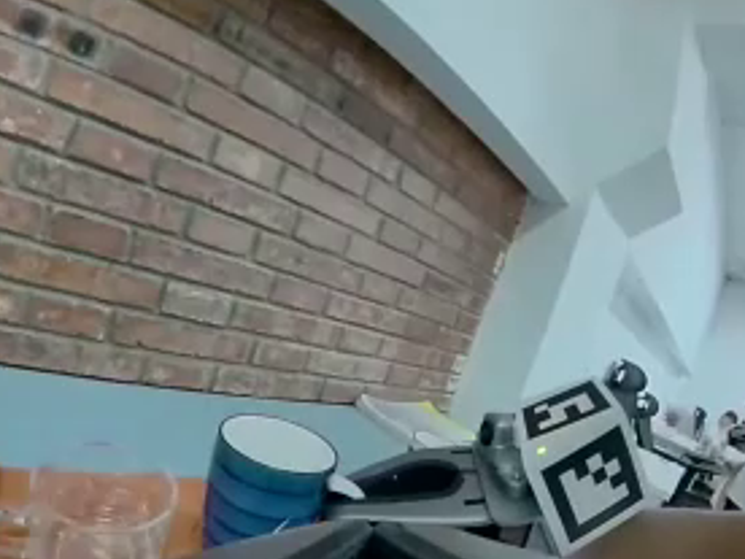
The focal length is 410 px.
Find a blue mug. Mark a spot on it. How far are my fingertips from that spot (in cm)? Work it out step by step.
Where the fingertips would meet: at (389, 514), depth ~ 11.0 cm
Blue mug: at (273, 468), depth ~ 20.8 cm
Forward = object depth - fingertip depth = 20.8 - 11.0 = 9.8 cm
Right of the fingertips ~ -5.5 cm
Down from the fingertips ~ 2.2 cm
Straight-line distance = sqrt(forward**2 + right**2 + down**2) = sqrt(9.8**2 + (-5.5)**2 + 2.2**2) = 11.5 cm
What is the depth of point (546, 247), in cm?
101.8
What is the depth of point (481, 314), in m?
1.11
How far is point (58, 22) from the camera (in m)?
0.36
